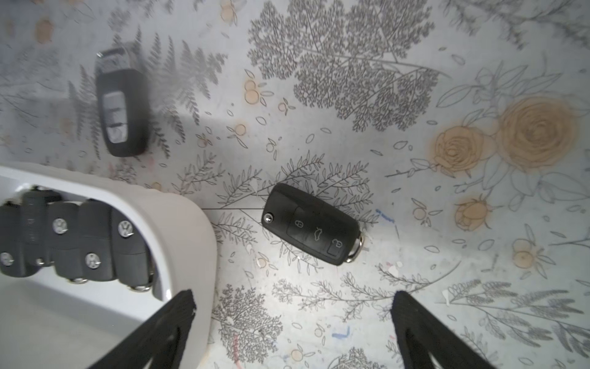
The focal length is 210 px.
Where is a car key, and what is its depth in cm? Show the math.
Position in the image: (322, 231)
Edges: (267, 200), (359, 251)
Span in pixels = √((359 − 267)² + (251 − 200)²) = 105 px
Actual span ≈ 7.2 cm
Depth = focal length × actual span / span in pixels = 210 × 7.2 / 105 = 14.4 cm
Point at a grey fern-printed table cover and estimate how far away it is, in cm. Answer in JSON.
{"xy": [414, 109], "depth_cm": 13.3}
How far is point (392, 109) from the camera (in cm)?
13.6
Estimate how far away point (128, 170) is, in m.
0.180
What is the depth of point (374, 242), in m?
0.144
